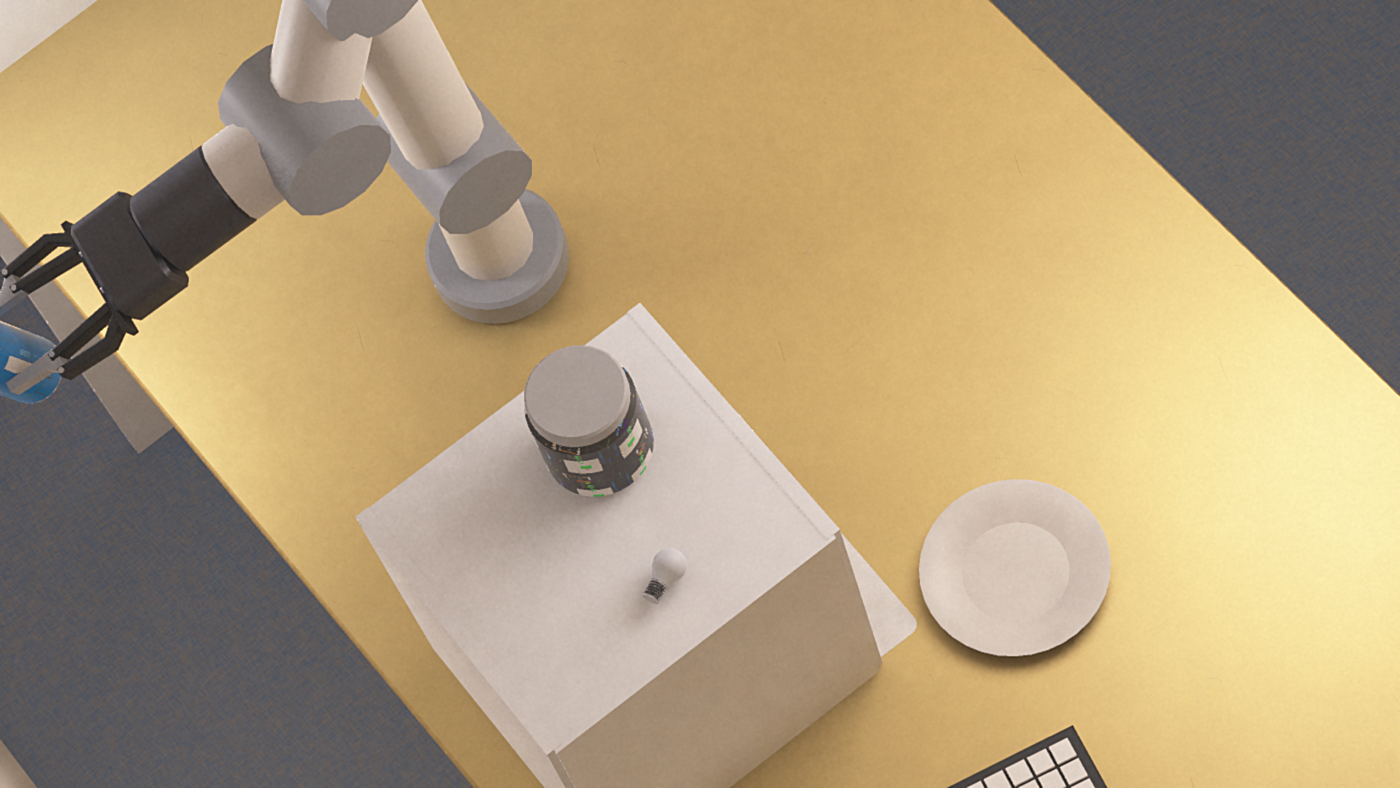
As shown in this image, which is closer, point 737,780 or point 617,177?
point 737,780

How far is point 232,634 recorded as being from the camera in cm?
401.9

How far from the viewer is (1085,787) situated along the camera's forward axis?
305.7 cm

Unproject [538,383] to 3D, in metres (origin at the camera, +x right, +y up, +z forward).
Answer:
(-0.119, 0.008, 2.887)

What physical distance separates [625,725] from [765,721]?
0.194 meters

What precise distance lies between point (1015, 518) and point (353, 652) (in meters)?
1.025

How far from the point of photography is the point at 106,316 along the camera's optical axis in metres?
2.970

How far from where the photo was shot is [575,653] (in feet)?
9.512

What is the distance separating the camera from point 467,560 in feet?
9.666

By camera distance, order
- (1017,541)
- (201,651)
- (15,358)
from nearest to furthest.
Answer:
1. (15,358)
2. (1017,541)
3. (201,651)

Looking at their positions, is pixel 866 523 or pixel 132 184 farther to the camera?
pixel 132 184

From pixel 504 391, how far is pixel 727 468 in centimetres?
41.2

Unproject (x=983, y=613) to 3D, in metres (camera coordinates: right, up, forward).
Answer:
(0.227, -0.176, 3.147)

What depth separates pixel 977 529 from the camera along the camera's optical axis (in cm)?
317.7

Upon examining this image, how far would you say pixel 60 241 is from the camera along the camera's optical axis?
2988mm

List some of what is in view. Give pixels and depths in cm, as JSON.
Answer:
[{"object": "plate", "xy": [1014, 567], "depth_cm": 316.0}, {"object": "bulb", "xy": [664, 573], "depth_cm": 289.2}]

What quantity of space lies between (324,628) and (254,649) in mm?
75

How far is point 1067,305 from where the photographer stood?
3.258 m
